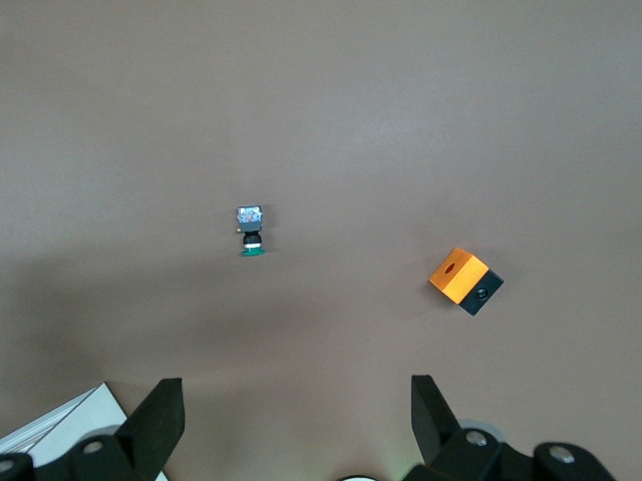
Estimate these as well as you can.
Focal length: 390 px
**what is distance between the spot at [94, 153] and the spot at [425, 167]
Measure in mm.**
531 millimetres

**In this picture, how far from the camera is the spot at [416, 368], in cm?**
It's about 67.7 centimetres away.

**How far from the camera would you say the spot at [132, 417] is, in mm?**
119 millimetres, roughly.

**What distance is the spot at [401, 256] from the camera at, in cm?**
Approximately 64.5 centimetres.

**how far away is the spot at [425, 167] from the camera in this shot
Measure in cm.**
62.4 centimetres from the camera.

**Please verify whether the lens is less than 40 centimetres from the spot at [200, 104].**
nope

